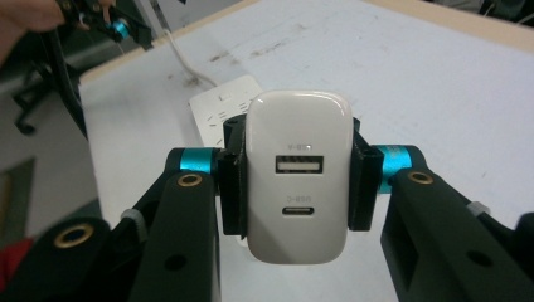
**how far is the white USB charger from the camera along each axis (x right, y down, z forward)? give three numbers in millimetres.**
(11, 8, 92)

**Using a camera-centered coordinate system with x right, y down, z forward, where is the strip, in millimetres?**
(-56, -48, 317)

